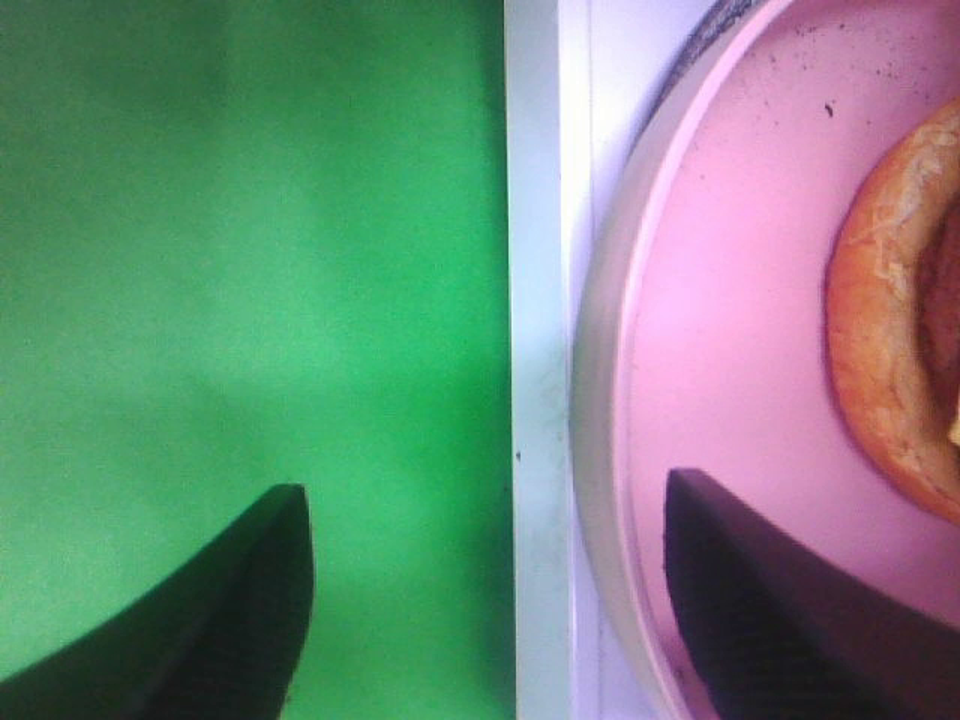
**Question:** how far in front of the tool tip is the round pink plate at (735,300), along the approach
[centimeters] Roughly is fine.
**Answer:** 8

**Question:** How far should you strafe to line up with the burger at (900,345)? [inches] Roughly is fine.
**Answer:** 4 right

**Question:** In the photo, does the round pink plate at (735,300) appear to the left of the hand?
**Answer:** No.

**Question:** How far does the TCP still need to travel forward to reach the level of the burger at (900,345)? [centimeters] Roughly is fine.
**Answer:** 7

